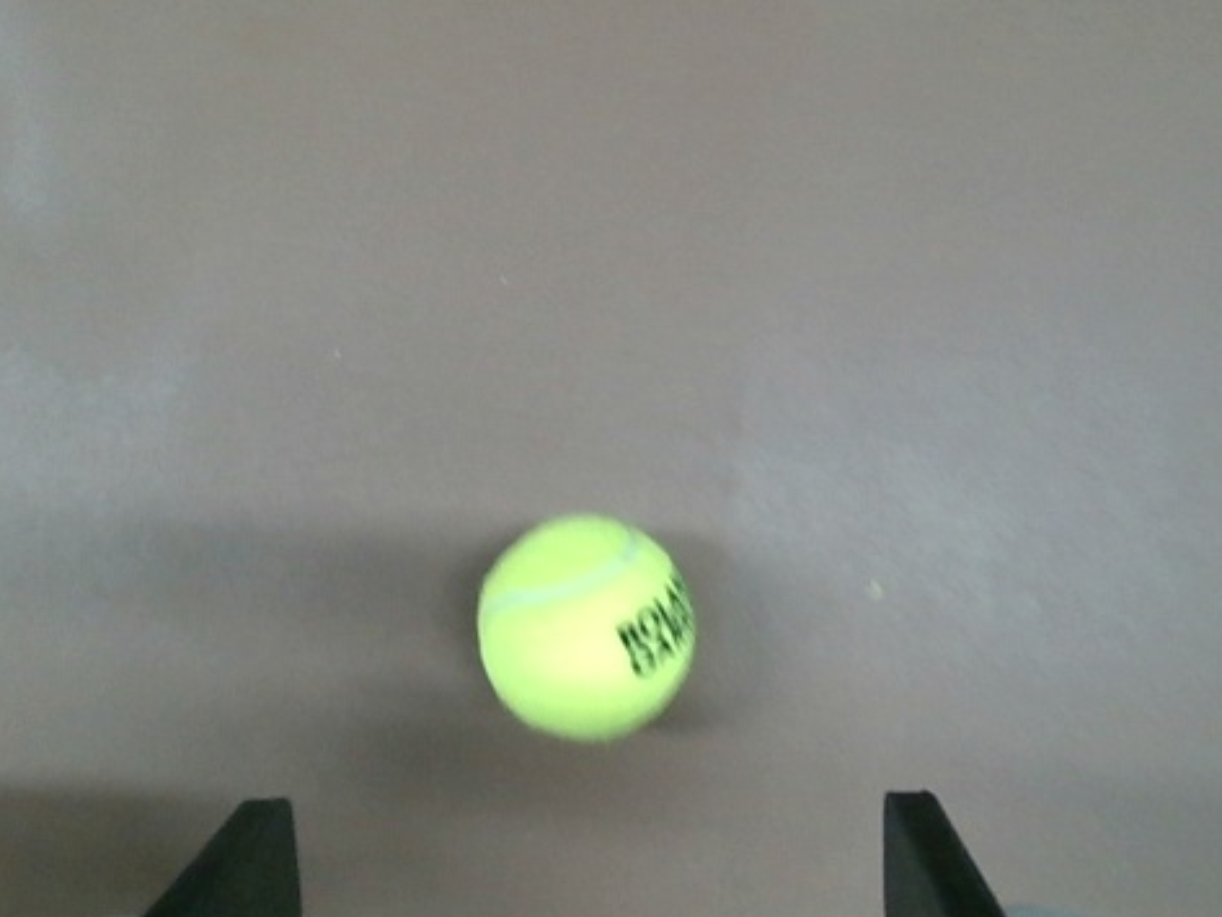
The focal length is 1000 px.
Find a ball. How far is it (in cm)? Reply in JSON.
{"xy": [587, 628], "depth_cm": 28.8}
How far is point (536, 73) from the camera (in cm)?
37.3
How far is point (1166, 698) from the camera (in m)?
0.339
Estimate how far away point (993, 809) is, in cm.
33.8
